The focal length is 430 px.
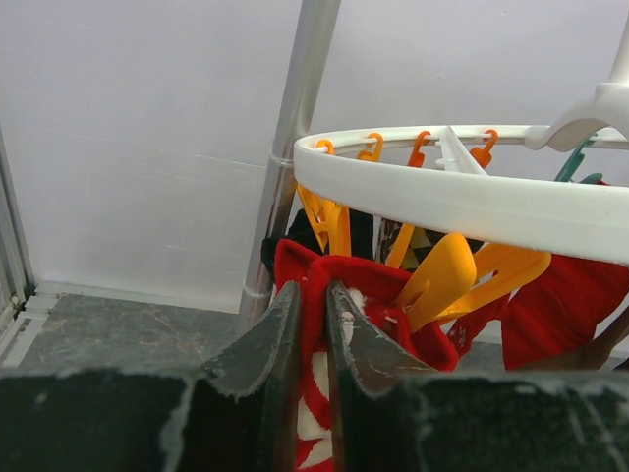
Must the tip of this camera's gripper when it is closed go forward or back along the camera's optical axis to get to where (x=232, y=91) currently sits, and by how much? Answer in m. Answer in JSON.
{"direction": "forward", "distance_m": 0.344}

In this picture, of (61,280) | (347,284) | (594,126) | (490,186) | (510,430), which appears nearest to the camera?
(510,430)

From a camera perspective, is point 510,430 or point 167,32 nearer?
point 510,430

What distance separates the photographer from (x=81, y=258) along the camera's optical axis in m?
0.62

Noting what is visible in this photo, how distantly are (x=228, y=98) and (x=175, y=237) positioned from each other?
218 millimetres

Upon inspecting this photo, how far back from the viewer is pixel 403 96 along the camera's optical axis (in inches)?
19.68

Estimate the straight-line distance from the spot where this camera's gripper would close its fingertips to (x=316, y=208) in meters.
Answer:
0.05

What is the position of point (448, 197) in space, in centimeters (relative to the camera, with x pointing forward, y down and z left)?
(12.1, -1.1, -3.9)

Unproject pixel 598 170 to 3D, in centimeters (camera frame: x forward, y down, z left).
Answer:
(56.8, -8.9, -38.6)

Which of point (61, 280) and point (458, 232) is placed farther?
point (61, 280)

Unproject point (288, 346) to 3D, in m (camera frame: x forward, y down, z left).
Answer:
(0.090, 0.023, 0.005)

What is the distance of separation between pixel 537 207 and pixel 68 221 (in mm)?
619

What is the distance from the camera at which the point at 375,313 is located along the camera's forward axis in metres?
0.16

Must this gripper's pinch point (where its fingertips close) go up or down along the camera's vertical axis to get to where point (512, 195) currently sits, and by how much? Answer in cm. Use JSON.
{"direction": "up", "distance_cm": 3.0}

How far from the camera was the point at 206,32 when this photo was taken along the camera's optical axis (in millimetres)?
457

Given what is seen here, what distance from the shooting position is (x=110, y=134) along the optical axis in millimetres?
517

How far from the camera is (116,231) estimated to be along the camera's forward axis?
0.60 m

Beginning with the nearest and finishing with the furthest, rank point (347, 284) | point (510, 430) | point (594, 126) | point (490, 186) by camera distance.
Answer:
point (510, 430) < point (490, 186) < point (347, 284) < point (594, 126)

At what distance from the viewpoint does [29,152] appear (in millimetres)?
526

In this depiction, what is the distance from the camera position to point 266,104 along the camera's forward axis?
502mm

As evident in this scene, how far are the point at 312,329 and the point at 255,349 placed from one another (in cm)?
4.7

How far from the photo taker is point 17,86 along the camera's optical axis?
0.48 meters

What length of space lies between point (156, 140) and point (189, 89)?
78 mm

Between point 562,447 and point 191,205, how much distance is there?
0.58m

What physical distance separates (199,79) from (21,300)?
1.374 ft

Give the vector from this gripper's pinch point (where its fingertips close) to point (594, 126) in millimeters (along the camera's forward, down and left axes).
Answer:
(78, -79, -152)

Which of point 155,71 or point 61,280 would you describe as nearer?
point 155,71
